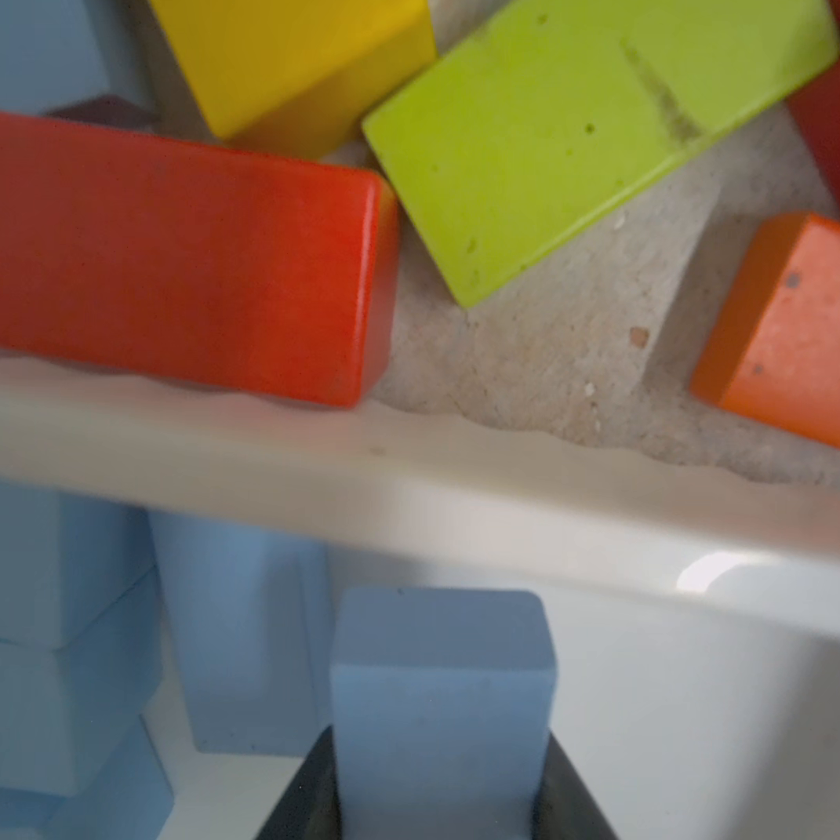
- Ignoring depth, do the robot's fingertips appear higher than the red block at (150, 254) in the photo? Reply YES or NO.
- NO
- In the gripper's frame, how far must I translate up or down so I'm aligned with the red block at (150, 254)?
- up: 7.8 cm
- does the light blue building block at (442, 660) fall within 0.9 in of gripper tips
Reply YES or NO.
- NO
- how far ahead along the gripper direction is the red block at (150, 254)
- about 1.0 cm
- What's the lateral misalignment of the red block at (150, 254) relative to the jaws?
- left: 3.8 cm
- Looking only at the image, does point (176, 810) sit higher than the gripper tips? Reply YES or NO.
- NO
